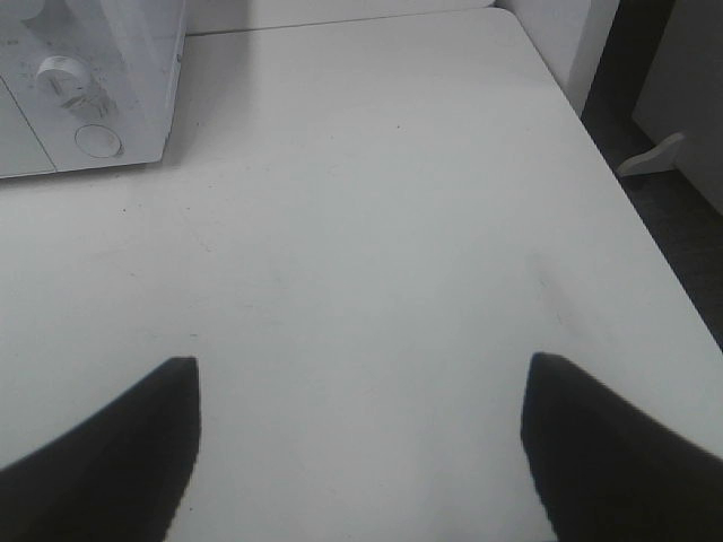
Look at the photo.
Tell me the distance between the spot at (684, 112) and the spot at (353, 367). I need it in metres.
Approx. 1.310 metres
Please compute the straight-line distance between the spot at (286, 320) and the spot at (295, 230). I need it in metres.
Approx. 0.089 metres
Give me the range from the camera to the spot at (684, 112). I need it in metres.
Approx. 1.362 metres
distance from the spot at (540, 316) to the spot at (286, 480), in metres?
Approx. 0.209 metres
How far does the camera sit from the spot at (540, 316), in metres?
Approx. 0.411 metres
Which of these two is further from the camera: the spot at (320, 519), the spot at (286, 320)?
The spot at (286, 320)
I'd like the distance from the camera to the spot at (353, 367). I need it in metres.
Approx. 0.389 metres
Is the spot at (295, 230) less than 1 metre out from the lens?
Yes
